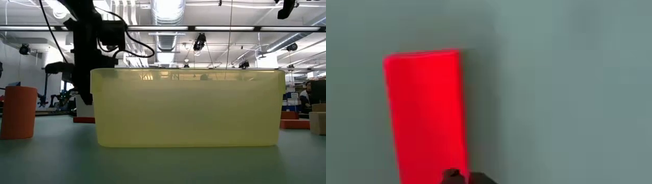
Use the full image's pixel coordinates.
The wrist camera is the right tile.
Prompt: Can you tell how far the surface at <423, 87> is from the camera in inches?
Response: About 4.7 inches.

Prompt: I want to know how far the bright red bar seen at <425, 145> is from the surface at <643, 163>. Report lengths in inches.
Response: About 3.3 inches.

Prompt: From where this photo was taken, how far away is the bright red bar seen at <425, 145> in inches?
Response: About 4.8 inches.

Prompt: i need the depth for the surface at <548, 45>
Report lengths in inches.
Response: About 5.1 inches.

Prompt: What's the distance to the surface at <419, 17> from the camera position in inches?
Response: About 5.0 inches.

